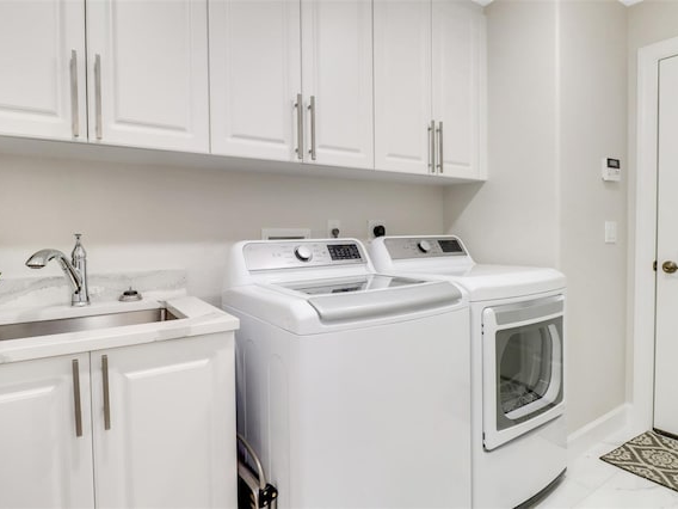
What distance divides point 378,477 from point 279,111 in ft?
4.26

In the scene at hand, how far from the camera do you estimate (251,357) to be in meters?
1.38

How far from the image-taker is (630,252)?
7.75 ft

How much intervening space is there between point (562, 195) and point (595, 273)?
51 centimetres

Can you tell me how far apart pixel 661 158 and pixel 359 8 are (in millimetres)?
1814

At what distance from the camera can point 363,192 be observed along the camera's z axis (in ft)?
7.36

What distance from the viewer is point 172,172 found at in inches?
67.9

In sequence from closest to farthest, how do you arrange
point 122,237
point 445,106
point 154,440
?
point 154,440
point 122,237
point 445,106

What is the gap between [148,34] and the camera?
4.33 feet

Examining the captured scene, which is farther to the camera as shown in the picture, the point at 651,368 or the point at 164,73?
the point at 651,368

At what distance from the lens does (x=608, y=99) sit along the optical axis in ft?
7.27

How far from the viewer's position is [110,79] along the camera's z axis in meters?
1.27

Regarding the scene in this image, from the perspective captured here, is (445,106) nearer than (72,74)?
No

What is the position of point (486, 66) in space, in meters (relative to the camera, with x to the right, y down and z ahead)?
(0.80, -1.01, 2.23)

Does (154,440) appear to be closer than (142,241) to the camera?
Yes

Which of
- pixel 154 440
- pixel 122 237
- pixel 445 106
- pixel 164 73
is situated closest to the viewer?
pixel 154 440

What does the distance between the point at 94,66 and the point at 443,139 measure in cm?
149

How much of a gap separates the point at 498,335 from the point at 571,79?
1352 mm

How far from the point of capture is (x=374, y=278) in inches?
66.1

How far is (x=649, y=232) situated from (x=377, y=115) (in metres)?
1.70

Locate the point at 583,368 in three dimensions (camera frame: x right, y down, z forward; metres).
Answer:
(1.26, 0.59, 2.13)

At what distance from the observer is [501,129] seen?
2175 millimetres

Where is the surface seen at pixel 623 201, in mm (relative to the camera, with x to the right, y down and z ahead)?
(1593, -297, 2319)
